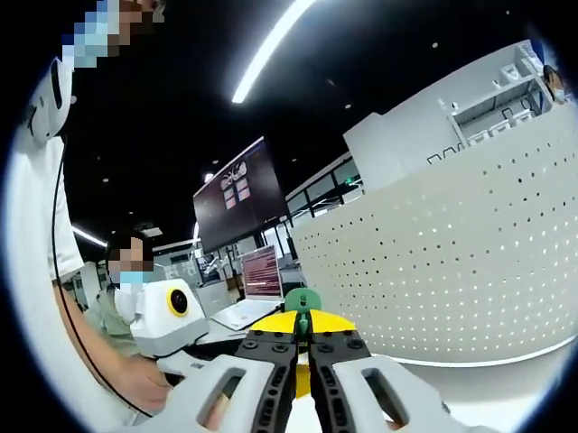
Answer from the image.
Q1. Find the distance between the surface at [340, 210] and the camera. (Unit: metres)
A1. It's 0.38 m away.

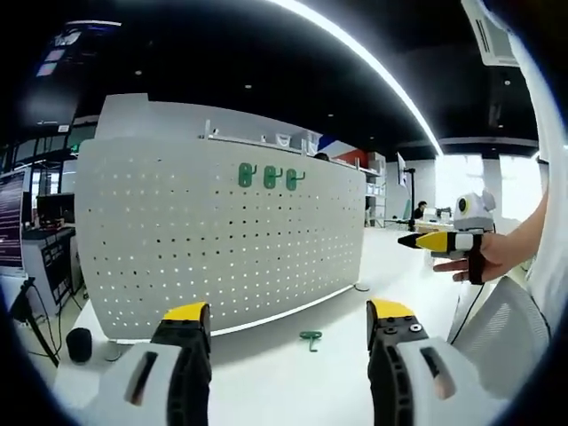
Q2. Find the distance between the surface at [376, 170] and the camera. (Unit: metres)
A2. It's 4.77 m away.

